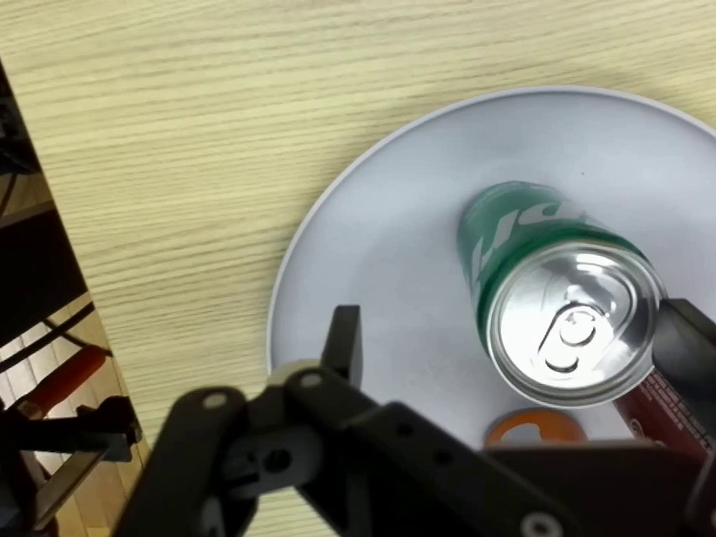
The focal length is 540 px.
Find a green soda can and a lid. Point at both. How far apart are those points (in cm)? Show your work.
Green soda can: pixel (564, 284), depth ~ 15.7 cm
Lid: pixel (570, 321), depth ~ 16.0 cm
Gap across the image ~ 1.1 cm
Depth gap = 16.0 - 15.7 = 0.3 cm
Straight-line distance = sqrt(gap across the image**2 + depth gap**2) = sqrt(1.1**2 + 0.3**2) = 1.1 cm
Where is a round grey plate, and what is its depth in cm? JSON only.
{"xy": [654, 172], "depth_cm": 24.8}
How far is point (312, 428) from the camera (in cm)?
10.5
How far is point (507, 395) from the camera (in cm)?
28.9
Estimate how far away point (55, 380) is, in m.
0.413
